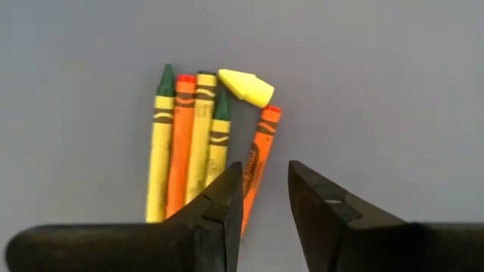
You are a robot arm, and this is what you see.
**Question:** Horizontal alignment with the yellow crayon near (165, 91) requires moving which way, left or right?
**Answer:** Left

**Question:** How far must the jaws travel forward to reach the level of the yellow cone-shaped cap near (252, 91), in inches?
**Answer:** 0.6 inches

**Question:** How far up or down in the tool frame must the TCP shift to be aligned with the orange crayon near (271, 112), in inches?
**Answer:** 1.0 inches up

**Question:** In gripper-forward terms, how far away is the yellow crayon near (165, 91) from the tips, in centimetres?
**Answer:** 1.3 centimetres

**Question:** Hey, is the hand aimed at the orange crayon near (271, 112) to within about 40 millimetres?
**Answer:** Yes

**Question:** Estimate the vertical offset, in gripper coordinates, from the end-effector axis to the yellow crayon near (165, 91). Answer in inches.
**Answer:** 1.4 inches up

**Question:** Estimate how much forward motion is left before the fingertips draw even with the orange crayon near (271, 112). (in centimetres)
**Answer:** 1.6 centimetres

